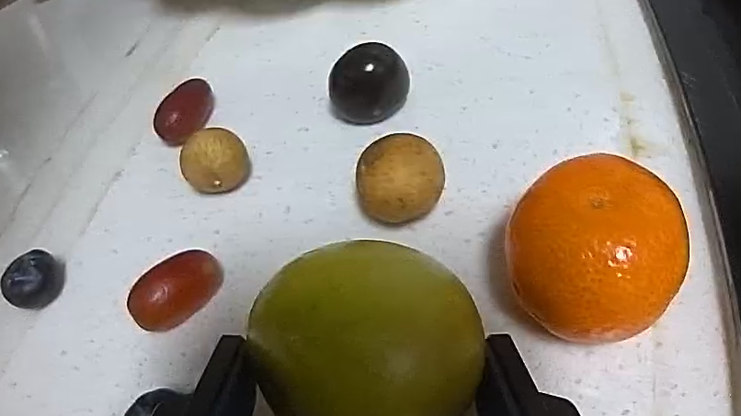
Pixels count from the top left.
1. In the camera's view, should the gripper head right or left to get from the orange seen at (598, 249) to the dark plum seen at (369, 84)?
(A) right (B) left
(B) left
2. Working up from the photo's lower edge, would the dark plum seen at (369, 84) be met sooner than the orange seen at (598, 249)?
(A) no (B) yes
(A) no
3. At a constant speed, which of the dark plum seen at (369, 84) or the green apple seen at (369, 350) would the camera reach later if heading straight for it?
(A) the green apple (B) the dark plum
(B) the dark plum
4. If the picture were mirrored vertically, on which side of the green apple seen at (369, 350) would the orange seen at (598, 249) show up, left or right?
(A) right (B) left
(A) right
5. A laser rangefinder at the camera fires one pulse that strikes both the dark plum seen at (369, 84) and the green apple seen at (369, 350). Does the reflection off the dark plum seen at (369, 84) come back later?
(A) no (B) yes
(B) yes
